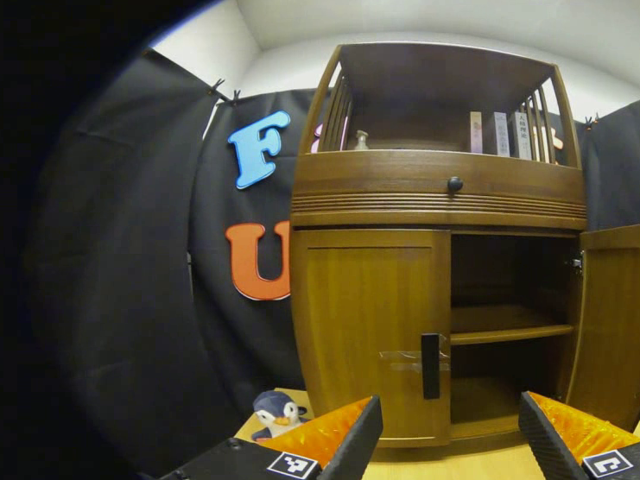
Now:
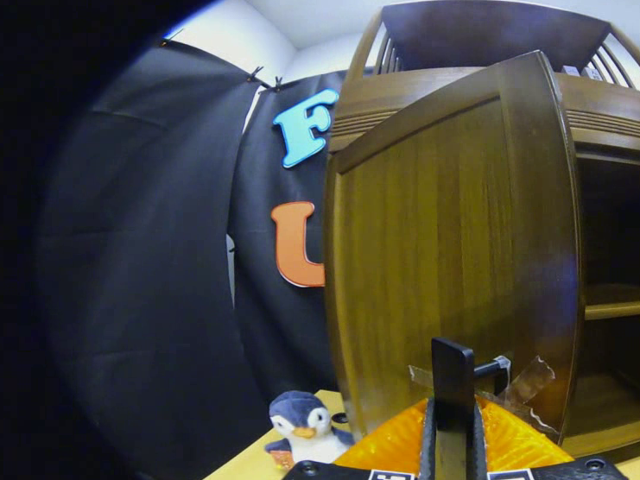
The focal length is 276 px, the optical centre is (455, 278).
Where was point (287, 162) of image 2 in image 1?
[240, 184]
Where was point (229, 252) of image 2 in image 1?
[187, 266]
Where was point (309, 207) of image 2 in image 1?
[260, 229]
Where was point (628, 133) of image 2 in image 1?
[513, 210]
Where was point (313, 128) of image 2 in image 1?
[264, 151]
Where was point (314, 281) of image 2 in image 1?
[266, 295]
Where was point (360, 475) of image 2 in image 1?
on the gripper
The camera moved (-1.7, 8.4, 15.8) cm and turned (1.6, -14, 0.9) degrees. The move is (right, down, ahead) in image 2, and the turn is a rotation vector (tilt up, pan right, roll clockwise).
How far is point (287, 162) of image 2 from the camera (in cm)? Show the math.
In image 1: (240, 184)
Lens distortion: too large to triangulate
Depth ≈ 68.7 cm
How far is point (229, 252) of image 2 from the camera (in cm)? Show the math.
In image 1: (187, 266)
Lens distortion: too large to triangulate
Depth ≈ 64.9 cm
